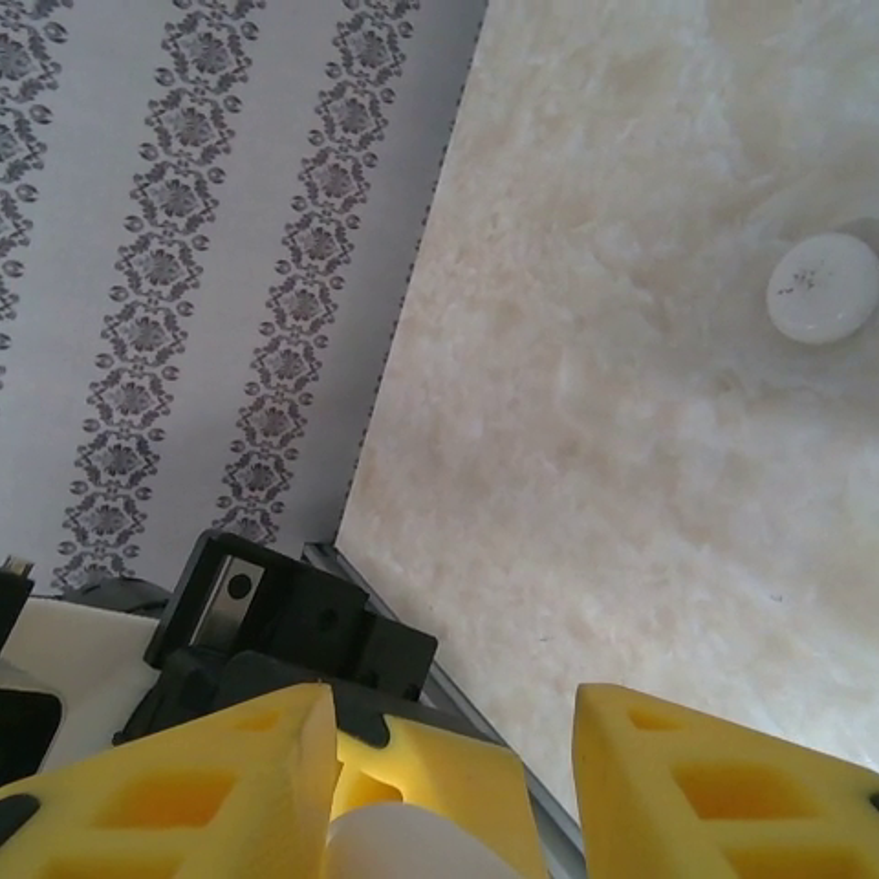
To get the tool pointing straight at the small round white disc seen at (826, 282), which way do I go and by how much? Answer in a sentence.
Depth aside, aligning with the small round white disc seen at (826, 282) needs a move of 16.5 centimetres right and 0.1 centimetres up.
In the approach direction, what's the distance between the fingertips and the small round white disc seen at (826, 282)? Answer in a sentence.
The remaining forward travel before the fingers are even with the small round white disc seen at (826, 282) is 24.3 centimetres.
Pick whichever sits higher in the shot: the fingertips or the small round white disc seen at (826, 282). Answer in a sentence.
The small round white disc seen at (826, 282) is higher in the shot.
